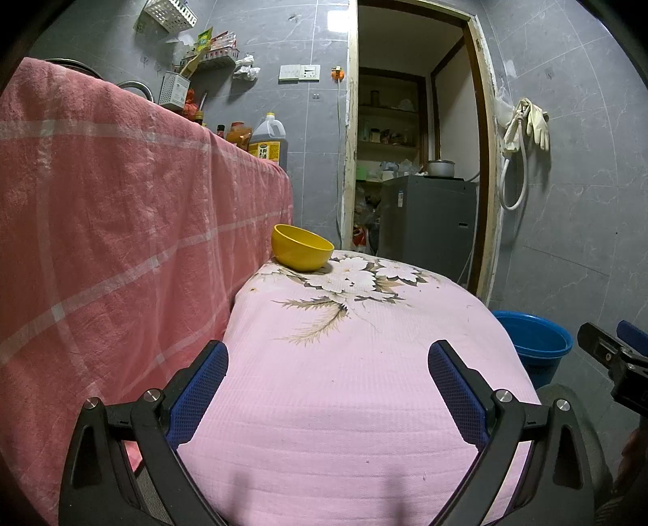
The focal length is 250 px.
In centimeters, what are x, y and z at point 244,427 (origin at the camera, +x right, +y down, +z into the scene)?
(-6.3, 12.0, 15.7)

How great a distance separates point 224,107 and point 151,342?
1.062 metres

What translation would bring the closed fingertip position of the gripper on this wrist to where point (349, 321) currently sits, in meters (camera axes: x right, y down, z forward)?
(0.033, 0.031, 0.196)

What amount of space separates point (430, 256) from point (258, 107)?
1.212 metres

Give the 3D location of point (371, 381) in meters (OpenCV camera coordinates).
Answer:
(0.044, 0.102, 0.214)

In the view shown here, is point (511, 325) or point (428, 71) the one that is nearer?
point (511, 325)

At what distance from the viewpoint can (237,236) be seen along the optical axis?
1.261 ft

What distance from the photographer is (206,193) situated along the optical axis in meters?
0.257

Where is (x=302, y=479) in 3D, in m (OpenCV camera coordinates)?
(-0.015, 0.136, 0.121)

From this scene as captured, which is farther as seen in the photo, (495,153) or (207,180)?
(495,153)

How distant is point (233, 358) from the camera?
0.790 ft

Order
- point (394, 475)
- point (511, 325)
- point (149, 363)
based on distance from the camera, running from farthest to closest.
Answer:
point (511, 325), point (149, 363), point (394, 475)

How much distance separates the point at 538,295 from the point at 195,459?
1.203m

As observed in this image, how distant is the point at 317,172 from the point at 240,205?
627mm

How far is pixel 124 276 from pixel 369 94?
2540mm

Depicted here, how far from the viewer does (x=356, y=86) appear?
2.765ft

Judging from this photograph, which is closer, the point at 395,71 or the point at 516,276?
the point at 516,276

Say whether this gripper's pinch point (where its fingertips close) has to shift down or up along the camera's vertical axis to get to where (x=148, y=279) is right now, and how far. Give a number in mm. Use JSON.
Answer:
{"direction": "up", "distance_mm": 29}

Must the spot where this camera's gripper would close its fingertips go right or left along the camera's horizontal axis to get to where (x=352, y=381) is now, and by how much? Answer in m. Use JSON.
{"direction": "right", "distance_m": 0.026}

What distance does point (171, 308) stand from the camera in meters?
0.222

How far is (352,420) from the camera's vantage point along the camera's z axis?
0.171 metres

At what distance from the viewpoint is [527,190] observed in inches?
32.25

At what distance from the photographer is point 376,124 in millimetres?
2010

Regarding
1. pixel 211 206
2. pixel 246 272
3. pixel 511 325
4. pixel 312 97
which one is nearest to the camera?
pixel 211 206

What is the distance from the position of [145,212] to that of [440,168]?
165.3 cm

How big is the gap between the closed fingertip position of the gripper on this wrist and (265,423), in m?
0.100

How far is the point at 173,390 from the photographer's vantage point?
0.229 ft
